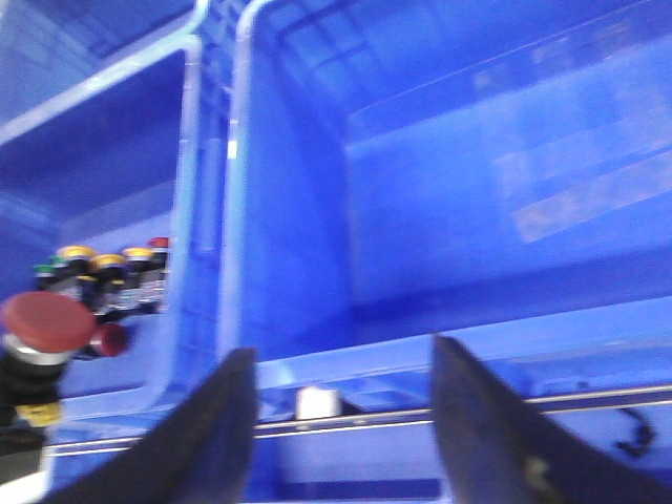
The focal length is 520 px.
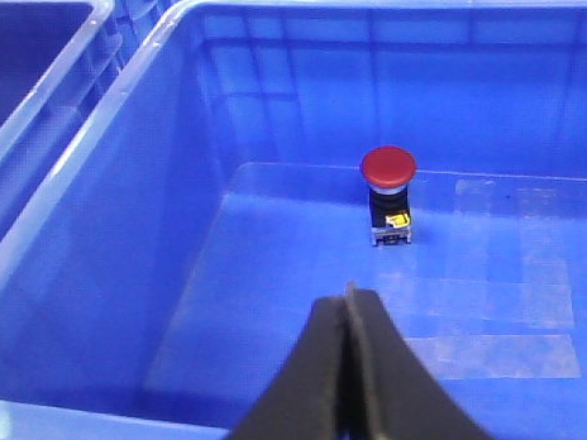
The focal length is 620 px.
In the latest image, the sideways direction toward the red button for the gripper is right.
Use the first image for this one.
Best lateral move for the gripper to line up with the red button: left.
